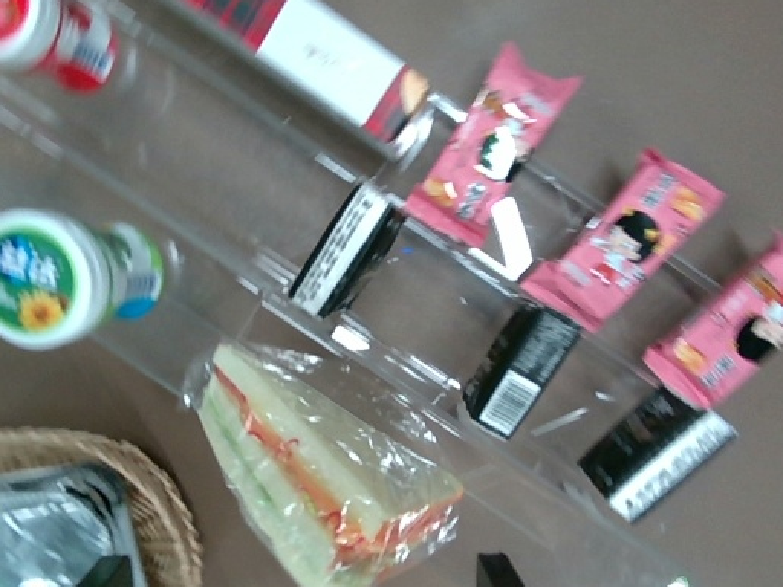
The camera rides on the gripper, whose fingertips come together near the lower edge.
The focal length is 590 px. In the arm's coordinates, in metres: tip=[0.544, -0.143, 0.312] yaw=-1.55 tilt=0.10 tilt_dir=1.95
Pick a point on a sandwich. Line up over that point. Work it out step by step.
Sandwich: at (328, 480)
Going straight down, the gripper lands at: (376, 361)
Gap right in the image: about -0.008 m
Gap up in the image: about -0.013 m
Image right, in the arm's axes = (cos(yaw), sin(yaw)) = (cos(-1.55), sin(-1.55)) = (0.021, -1.000)
Image up, in the arm's axes = (-sin(yaw), cos(yaw)) = (1.000, 0.021)
Move = gap right * image right + gap up * image up = -0.008 * (0.021, -1.000) + (-0.013) * (1.000, 0.021) = (-0.013, 0.008) m
New position = tip + move = (0.544, -0.143) + (-0.013, 0.008) = (0.531, -0.135) m
Length of the move = sqrt((-0.013)^2 + 0.008^2) = 0.015 m
Already lined up (within 0.02 m)? 0.015 < 0.02, so yes
